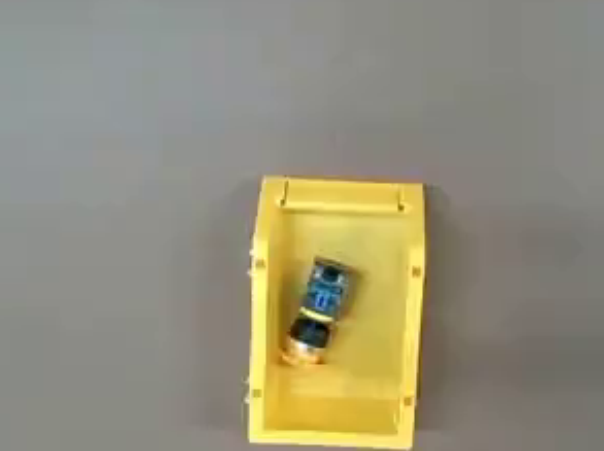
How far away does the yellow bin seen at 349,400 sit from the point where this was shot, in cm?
Roughly 60.8 cm
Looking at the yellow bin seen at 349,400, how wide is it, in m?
Roughly 0.113 m
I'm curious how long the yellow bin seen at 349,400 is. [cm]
Roughly 18.3 cm
